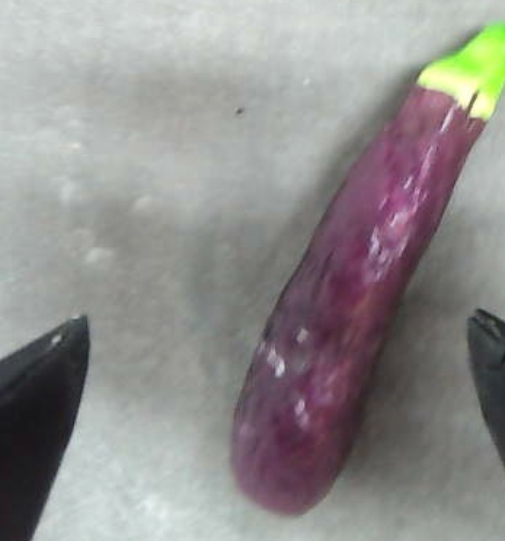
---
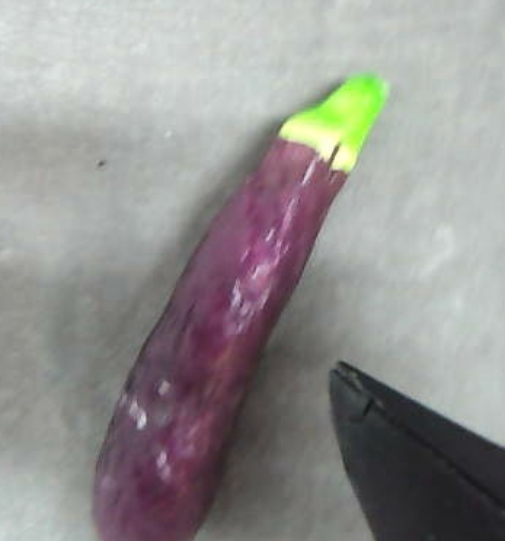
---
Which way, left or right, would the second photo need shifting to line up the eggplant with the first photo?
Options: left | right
right

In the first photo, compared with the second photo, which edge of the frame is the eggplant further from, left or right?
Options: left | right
left

